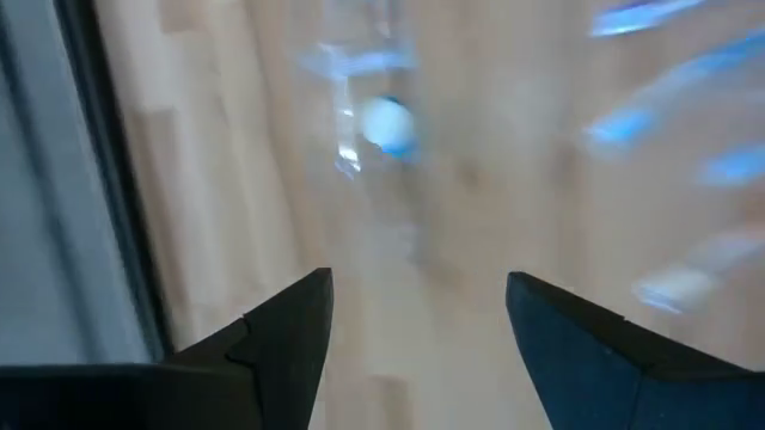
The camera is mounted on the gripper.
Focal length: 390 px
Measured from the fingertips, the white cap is 0.239m away.
